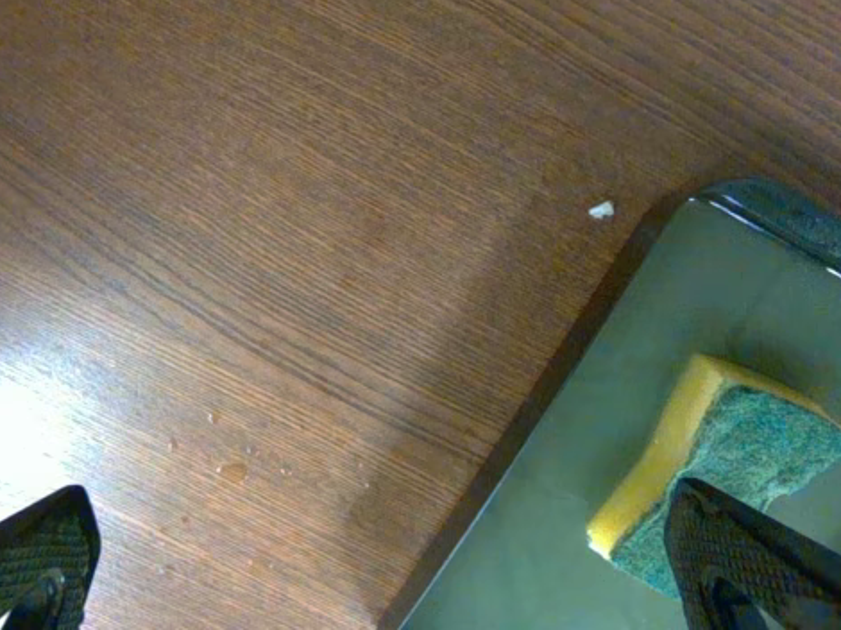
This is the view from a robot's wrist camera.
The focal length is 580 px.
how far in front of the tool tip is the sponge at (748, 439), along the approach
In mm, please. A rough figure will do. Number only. 104
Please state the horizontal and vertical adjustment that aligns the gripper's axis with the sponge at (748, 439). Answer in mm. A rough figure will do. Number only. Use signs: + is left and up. [-138, -69]
